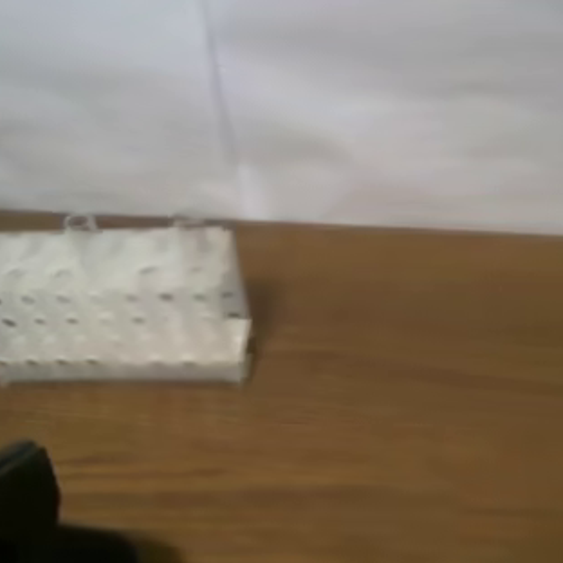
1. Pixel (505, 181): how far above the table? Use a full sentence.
Pixel (505, 181) is 5.8 cm above the table.
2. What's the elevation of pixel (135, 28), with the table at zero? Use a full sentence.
Pixel (135, 28) is 18.3 cm above the table.
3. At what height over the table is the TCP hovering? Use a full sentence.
The fingertips are 22.9 cm off the table.
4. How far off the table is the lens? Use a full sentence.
The lens's height over the table is 31.5 cm.
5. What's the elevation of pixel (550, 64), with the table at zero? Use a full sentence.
Measured up from the table, pixel (550, 64) is at 15.7 cm.
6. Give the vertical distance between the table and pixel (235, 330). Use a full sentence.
Measured up from the table, pixel (235, 330) is at 3.8 cm.
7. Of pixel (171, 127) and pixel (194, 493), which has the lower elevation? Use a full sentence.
The one that's lower is pixel (194, 493).
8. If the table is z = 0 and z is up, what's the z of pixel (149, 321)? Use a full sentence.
Pixel (149, 321) is 5.8 cm above the table.
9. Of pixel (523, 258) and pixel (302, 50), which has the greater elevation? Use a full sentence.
The one that's higher is pixel (302, 50).
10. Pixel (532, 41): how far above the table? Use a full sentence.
Pixel (532, 41) is 17.3 cm above the table.
